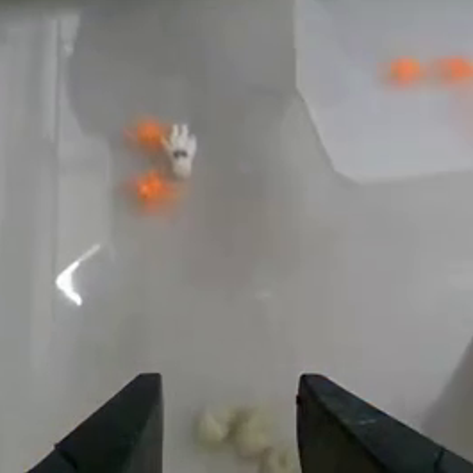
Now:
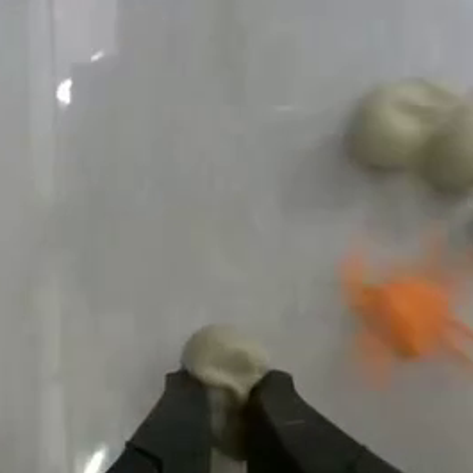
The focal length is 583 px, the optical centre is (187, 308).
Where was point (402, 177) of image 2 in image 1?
[222, 449]
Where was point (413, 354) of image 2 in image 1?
out of view
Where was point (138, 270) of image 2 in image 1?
out of view
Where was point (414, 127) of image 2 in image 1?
[220, 429]
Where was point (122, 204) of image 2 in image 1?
hidden
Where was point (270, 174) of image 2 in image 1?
hidden
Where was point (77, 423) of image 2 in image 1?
out of view
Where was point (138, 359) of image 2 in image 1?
out of view
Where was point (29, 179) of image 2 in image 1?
[33, 449]
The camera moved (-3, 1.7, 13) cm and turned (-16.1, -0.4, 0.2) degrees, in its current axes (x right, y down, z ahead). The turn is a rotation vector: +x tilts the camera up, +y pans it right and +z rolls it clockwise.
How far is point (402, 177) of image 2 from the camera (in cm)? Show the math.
Match in image 1: (222, 449)
Lens distortion: small
Without the rotation = (222, 449) rotated by (16.1, 0.4, -0.2) degrees = (225, 282)
Disparity in x = 225 - 402 = -177 px
Pixels from centre = 225 - 187 = 38 px
Depth = (focal length * move right - pixels from centre * move ahead) / disparity = (583 * (-3) - 38 * 13) / (-177) = (-1749 - 494) / (-177) = -2243 / (-177) = 12.7 cm
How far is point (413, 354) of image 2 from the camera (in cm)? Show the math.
Match in image 1: out of view, so can't triangulate
Depth ~ 11.4 cm
